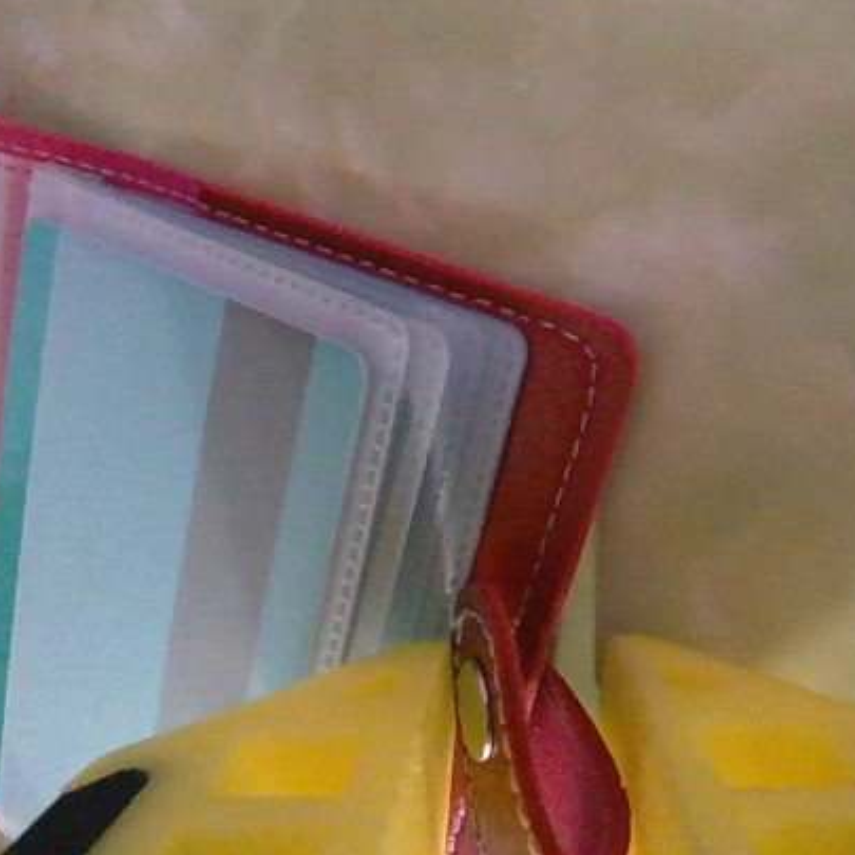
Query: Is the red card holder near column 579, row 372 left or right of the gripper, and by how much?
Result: right: 0.5 centimetres
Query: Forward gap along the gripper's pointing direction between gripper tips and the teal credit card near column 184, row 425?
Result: 0.8 centimetres
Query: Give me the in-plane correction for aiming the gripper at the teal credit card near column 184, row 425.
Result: left: 3.8 centimetres, then up: 2.8 centimetres
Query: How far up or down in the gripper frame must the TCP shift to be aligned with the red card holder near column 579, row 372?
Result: up: 3.4 centimetres
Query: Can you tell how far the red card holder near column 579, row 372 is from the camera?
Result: 8.6 centimetres
